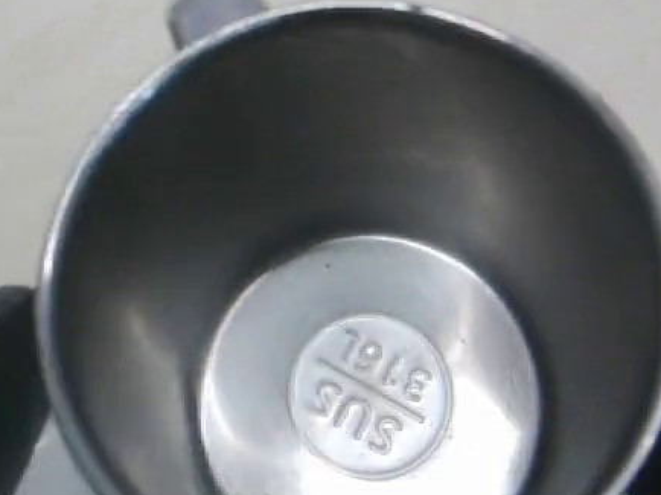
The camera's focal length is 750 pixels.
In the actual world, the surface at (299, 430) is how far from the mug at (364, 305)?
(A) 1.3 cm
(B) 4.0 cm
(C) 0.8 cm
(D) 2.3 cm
D
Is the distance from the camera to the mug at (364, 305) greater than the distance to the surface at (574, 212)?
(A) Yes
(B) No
A
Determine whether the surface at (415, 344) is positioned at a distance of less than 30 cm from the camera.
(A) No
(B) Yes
B
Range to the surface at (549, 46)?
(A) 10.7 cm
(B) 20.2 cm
B
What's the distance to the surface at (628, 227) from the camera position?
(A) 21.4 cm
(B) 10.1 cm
B
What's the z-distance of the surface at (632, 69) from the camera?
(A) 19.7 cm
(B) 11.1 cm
A
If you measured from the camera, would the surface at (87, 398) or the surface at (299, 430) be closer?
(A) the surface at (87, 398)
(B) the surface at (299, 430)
A
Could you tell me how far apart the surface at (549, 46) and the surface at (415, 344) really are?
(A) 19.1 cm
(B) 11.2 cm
B
